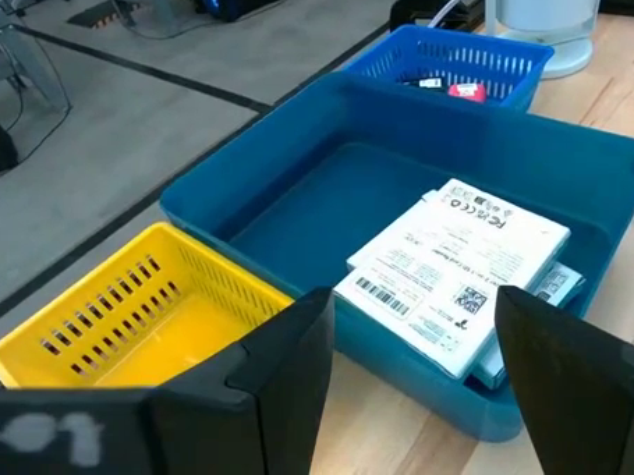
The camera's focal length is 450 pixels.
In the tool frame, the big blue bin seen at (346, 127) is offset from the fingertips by 3.9 centimeters to the left, 0.4 centimeters up and 30.6 centimeters forward.
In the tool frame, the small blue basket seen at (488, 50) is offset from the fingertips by 8.7 centimeters to the right, 6.7 centimeters up and 33.1 centimeters forward.
